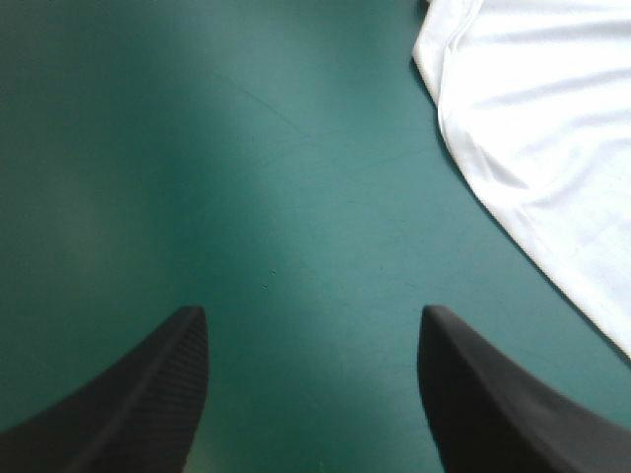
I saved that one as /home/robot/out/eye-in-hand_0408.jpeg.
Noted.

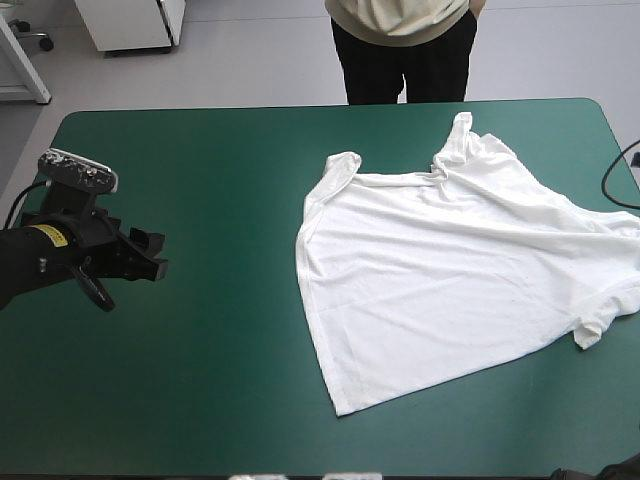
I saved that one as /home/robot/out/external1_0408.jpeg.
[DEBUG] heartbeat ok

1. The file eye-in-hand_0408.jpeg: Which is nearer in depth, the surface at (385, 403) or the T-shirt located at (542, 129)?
the surface at (385, 403)
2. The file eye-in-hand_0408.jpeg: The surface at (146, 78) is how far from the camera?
48.7 centimeters
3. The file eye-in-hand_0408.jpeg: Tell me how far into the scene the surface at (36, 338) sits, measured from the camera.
40.0 centimeters
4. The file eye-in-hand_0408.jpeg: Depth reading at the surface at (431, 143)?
43.2 centimeters
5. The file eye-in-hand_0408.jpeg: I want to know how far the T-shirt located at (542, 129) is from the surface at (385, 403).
26.4 centimeters
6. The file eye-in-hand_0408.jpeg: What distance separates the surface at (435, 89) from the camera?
44.5 centimeters
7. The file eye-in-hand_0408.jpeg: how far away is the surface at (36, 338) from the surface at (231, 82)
28.2 centimeters
